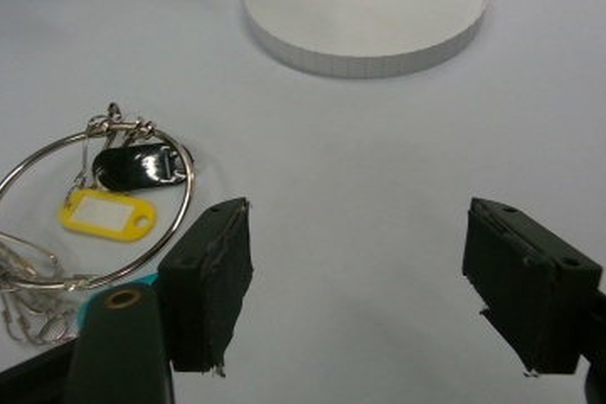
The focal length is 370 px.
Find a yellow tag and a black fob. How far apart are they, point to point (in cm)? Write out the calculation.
Yellow tag: at (110, 212), depth ≈ 17.8 cm
Black fob: at (132, 165), depth ≈ 18.3 cm
Difference in the image plane ≈ 2.5 cm
Depth difference = 18.3 - 17.8 = 0.5 cm
Straight-line distance = sqrt(difference in the image plane^2 + depth difference^2) = sqrt(2.5^2 + 0.5^2) = 2.5 cm
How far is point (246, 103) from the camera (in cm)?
21.8
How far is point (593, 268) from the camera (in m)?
0.07
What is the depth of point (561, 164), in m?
0.19
